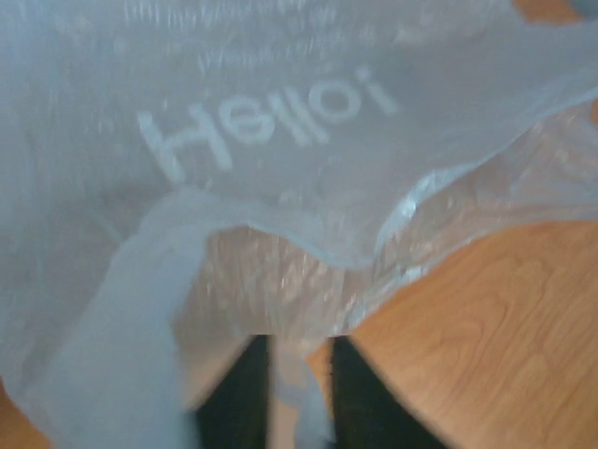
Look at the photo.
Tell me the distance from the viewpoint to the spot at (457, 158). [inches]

approx. 11.9 inches

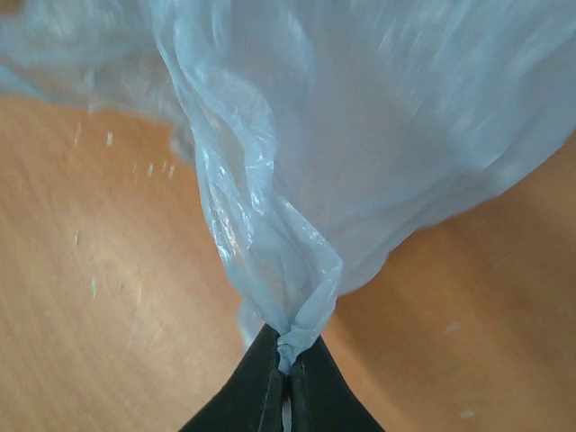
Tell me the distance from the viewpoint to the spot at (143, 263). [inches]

approx. 9.3 inches

